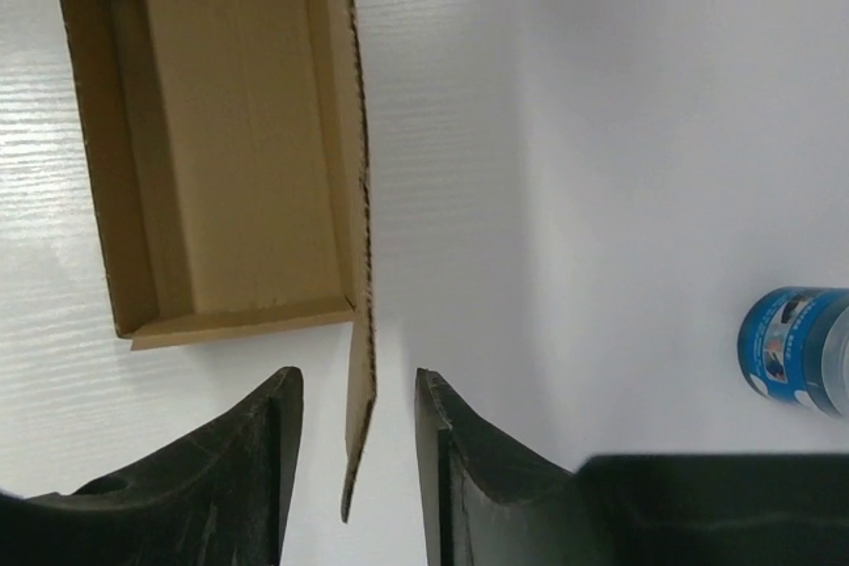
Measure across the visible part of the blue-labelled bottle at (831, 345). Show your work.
Real span: about 6.1 cm
Edge pixels: (830, 414), (832, 288)
Apparent span = sqrt((832 - 830)^2 + (414 - 288)^2) = 126 px
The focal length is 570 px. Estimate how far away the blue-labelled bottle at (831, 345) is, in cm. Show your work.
Depth = focal length * real span / apparent span = 570 * 6.1 / 126 = 27.6 cm
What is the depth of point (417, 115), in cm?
27.5
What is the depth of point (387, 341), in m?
0.283
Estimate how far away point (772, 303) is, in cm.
29.9
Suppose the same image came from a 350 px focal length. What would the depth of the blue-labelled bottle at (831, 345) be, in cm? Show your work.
Depth = focal length * real span / apparent span = 350 * 6.1 / 126 = 16.9 cm
